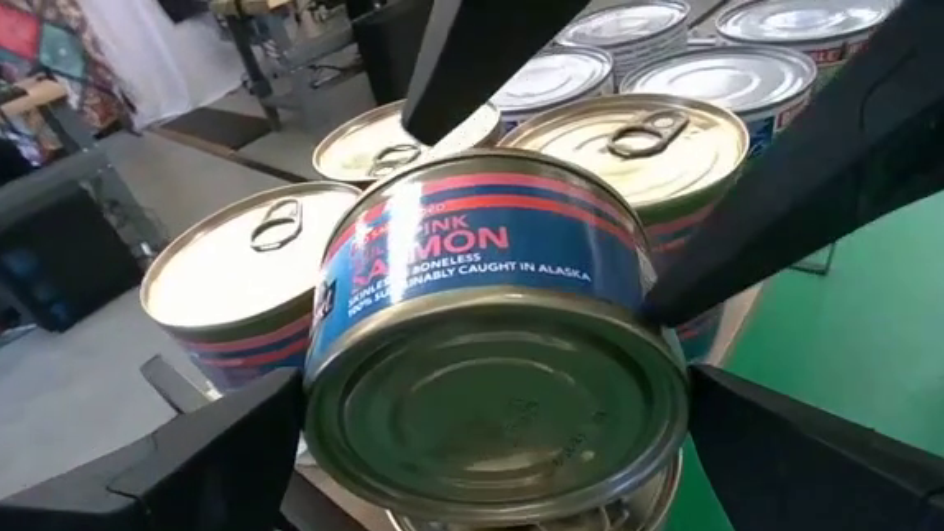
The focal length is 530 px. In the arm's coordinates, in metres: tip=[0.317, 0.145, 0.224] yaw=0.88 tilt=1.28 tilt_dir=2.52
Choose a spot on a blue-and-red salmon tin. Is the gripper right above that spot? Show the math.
Blue-and-red salmon tin: at (495, 281)
Where the gripper would land: (500, 393)
Offset right in the image ≈ 0.005 m
Offset up in the image ≈ -0.006 m, after correcting for the viewing angle (in raw pixels, the point is above the landing spot)
Image right, in the arm's axes = (cos(yaw), sin(yaw)) = (cos(0.88), sin(0.88)) = (0.637, 0.771)
Image up, in the arm's axes = (-sin(yaw), cos(yaw)) = (-0.771, 0.637)
Move = offset right × image right + offset up × image up = 0.005 × (0.637, 0.771) + (-0.006) × (-0.771, 0.637) = (0.008, 0.000) m
Goal = tip + move = (0.317, 0.145) + (0.008, 0.000) = (0.325, 0.145) m
Length of the move = √(0.008² + 0.000²) = 0.008 m
Lined up (within 0.02 m)? 0.008 < 0.02, so yes
